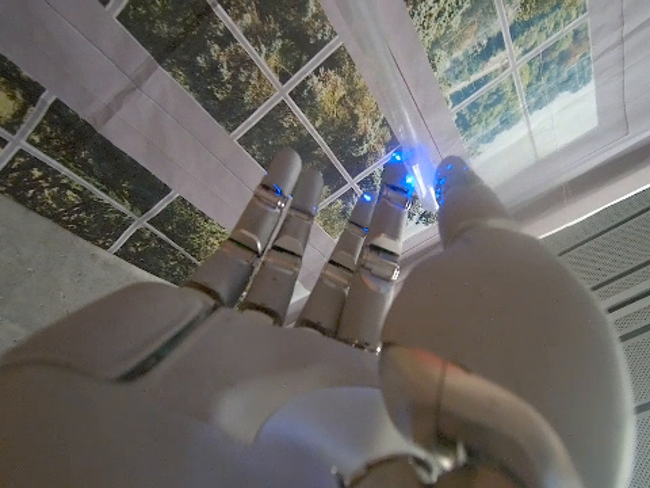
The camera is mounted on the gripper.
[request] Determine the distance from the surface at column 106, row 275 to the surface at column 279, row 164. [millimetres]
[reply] 690 millimetres
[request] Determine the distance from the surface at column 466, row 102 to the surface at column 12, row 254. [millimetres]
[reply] 801 millimetres
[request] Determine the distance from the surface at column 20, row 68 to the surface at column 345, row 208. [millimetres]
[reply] 512 millimetres
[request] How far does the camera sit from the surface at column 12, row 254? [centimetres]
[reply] 56.6 centimetres
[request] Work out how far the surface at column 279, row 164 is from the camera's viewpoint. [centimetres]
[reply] 14.2 centimetres
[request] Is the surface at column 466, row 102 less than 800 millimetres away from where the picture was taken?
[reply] yep
